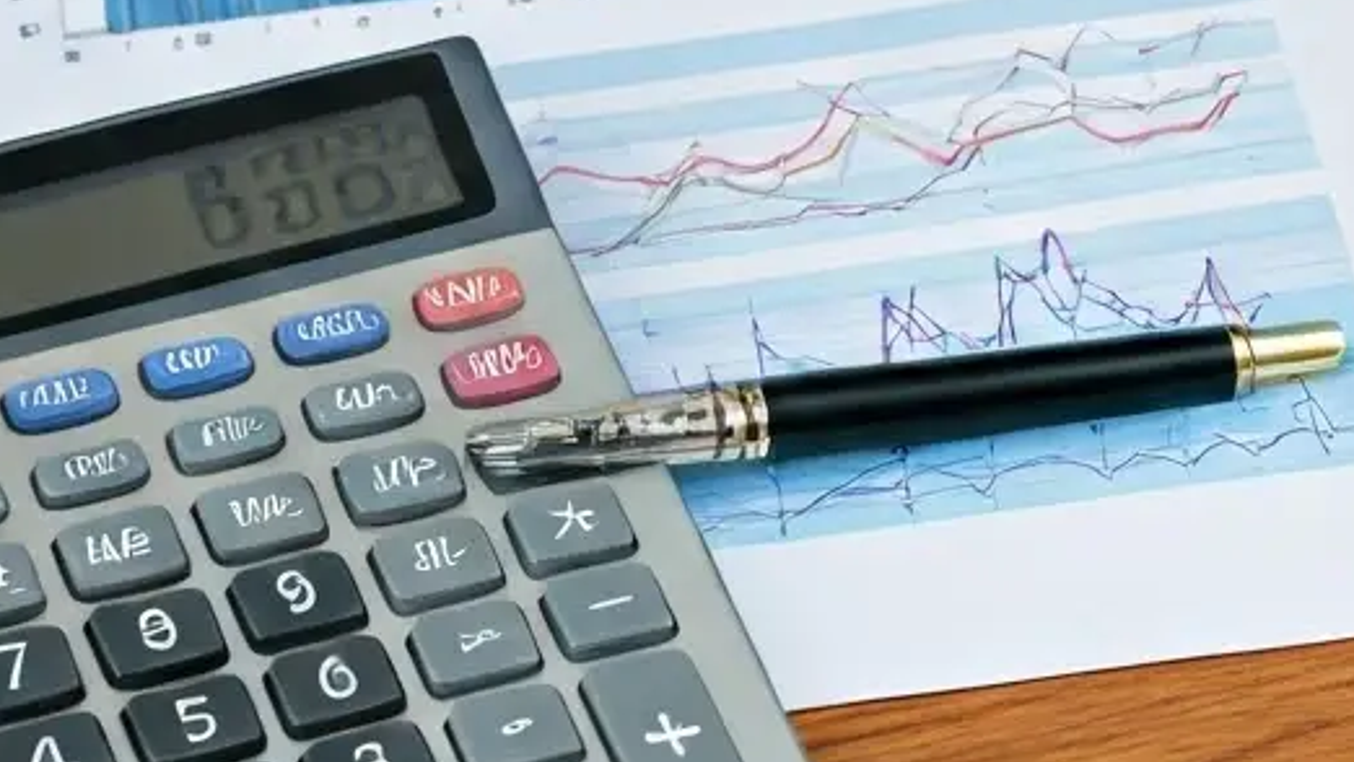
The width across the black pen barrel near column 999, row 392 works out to 1.0 cm.
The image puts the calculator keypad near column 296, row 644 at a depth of 65.5 cm.
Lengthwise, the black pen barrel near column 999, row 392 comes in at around 6.1 cm.
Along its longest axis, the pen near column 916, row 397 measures 11.6 cm.
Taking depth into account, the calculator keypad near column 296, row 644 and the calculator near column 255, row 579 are 1.1 cm apart.
